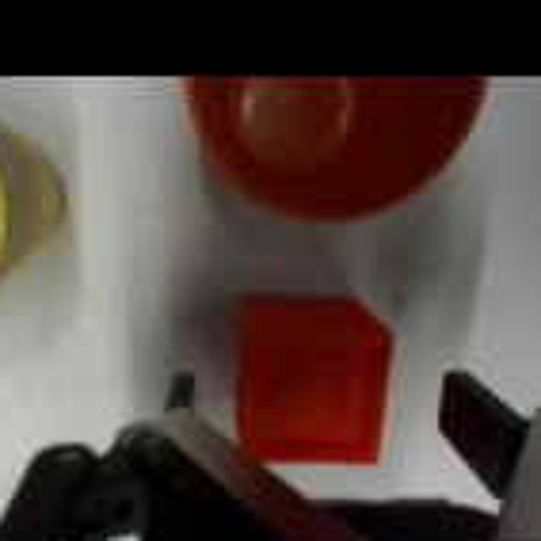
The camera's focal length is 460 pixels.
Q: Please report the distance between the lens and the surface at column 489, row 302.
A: 9.0in.
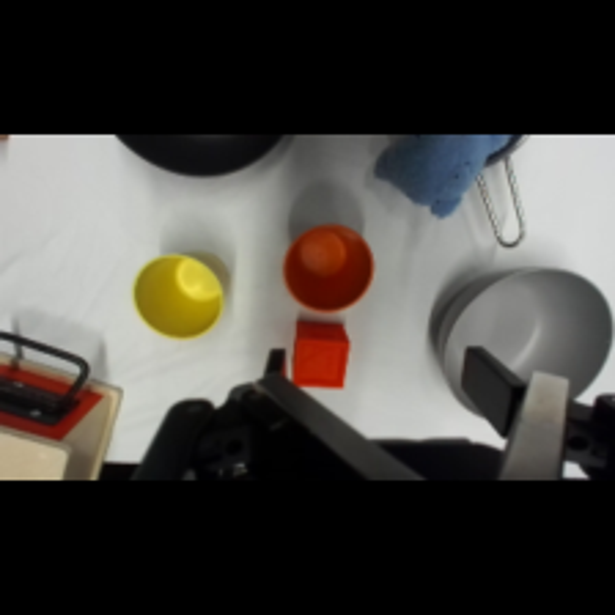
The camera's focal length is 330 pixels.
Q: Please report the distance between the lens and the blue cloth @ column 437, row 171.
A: 10.1in.
